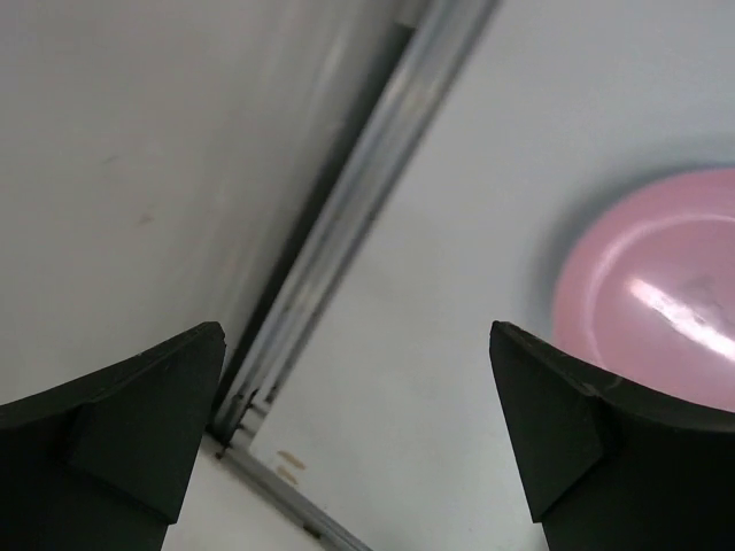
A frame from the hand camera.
ok so the point at (639,163) and the point at (303,305), which one is further away from the camera in this shot
a) the point at (303,305)
b) the point at (639,163)

a

whether the point at (577,518) is farther from the viewer than the point at (82,255)
a) No
b) Yes

a

What is the distance between the camera and the point at (100,21)?
a) 7 inches
b) 4 inches

a

What depth does the camera see the point at (394,375) at?
a) 16 inches
b) 77 inches
c) 45 inches
d) 27 inches

a

